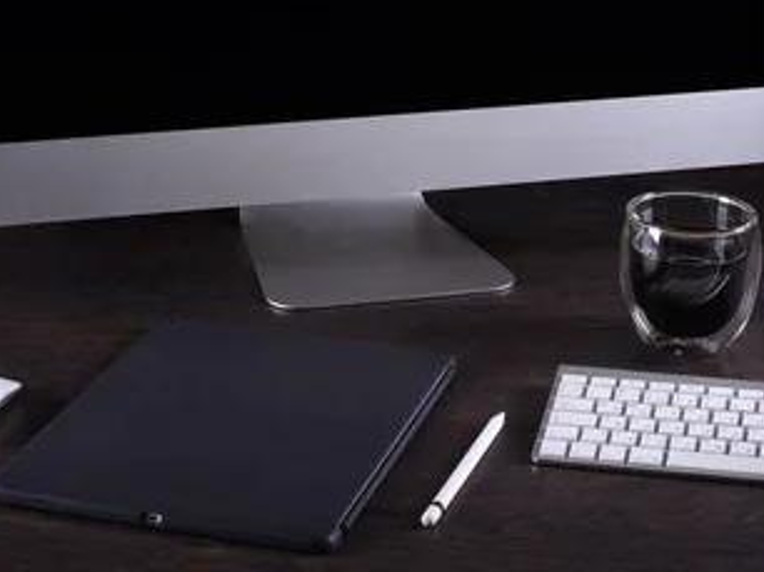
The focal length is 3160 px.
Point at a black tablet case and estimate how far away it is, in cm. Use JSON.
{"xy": [230, 433], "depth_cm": 198.3}
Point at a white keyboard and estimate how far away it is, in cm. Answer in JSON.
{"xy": [762, 433], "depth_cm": 197.0}
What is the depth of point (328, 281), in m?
2.24
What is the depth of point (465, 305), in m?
2.22
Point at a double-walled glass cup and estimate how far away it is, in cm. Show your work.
Location: (690, 268)
Edges: (685, 191), (695, 355)
Span in the image = √((695 − 685)² + (355 − 191)²) = 164 px
Actual span ≈ 11.1 cm
Distance from the camera = focal length × actual span / span in the image = 3160 × 11.1 / 164 = 213.9 cm
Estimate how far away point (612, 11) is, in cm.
226.4
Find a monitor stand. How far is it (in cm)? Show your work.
Location: (363, 253)
Edges: (245, 246), (513, 276)
Span in the image = √((513 − 245)² + (276 − 246)²) = 270 px
Actual span ≈ 19.5 cm
Distance from the camera = focal length × actual span / span in the image = 3160 × 19.5 / 270 = 228.2 cm
